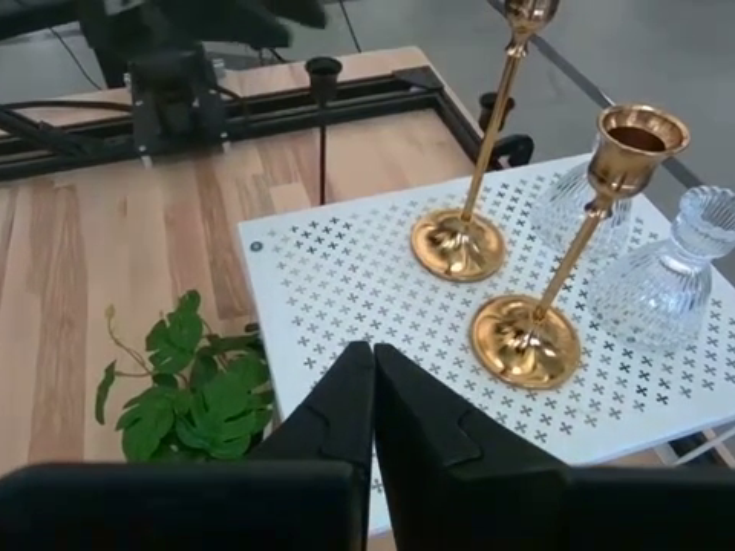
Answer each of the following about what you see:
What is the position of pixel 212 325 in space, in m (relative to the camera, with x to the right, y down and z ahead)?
(-0.157, 0.050, 0.489)

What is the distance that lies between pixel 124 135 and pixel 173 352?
414 millimetres

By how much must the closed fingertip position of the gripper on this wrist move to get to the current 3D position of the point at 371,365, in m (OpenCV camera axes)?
(-0.001, -0.003, -0.019)

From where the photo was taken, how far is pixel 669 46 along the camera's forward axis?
2.679m

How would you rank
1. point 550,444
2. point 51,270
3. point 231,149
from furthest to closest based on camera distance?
point 231,149 > point 51,270 > point 550,444

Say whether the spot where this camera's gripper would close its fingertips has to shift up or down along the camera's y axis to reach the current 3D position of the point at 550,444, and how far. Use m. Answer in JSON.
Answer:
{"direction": "down", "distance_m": 0.074}

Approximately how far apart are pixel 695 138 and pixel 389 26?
1.519m

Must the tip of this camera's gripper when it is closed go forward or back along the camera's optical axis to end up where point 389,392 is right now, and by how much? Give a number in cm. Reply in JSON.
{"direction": "back", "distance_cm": 2.7}

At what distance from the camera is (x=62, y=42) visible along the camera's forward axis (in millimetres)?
862

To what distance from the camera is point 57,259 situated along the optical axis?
52.7 cm

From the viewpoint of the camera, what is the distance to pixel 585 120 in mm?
2235

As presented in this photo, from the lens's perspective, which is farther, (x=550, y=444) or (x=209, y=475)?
(x=550, y=444)

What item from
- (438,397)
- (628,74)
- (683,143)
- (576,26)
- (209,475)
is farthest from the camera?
(576,26)

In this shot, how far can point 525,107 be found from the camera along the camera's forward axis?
89.20 inches

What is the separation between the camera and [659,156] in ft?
0.640

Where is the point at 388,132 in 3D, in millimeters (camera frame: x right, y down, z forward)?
(27, -200, 700)

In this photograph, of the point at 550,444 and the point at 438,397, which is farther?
the point at 550,444

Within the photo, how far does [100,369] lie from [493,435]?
0.475m

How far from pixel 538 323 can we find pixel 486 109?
0.791 ft

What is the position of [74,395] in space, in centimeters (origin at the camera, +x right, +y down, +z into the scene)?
(-27.0, 11.1, 43.3)

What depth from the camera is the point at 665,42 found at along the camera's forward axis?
2699 millimetres

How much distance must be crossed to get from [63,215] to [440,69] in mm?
2146

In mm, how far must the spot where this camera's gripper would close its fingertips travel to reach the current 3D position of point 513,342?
215

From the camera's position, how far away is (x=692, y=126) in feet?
7.405

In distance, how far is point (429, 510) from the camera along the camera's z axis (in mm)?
65

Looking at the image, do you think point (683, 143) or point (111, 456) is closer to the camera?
point (683, 143)

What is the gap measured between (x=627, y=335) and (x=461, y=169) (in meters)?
0.379
